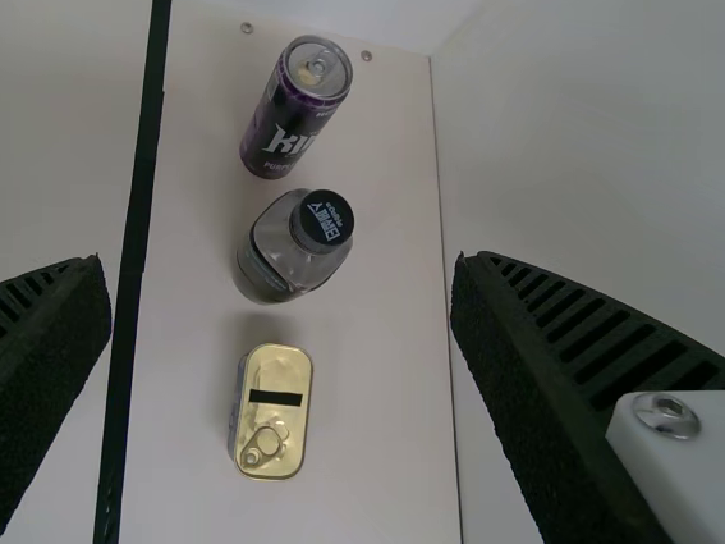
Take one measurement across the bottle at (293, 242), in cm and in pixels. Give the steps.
Actual size ~ 6.5 cm
Edge pixels: (263, 212), (329, 278)
Size in the image = sqrt((329 - 263)**2 + (278 - 212)**2) = 93 px
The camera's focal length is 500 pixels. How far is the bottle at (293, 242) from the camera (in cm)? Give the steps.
Distance = focal length * actual size / size in the image = 500 * 6.5 / 93 = 34.9 cm
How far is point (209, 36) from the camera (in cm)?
51.8
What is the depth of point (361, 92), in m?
0.563
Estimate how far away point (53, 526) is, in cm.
36.2
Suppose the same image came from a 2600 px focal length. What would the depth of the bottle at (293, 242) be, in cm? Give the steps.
Distance = focal length * actual size / size in the image = 2600 * 6.5 / 93 = 181.7 cm
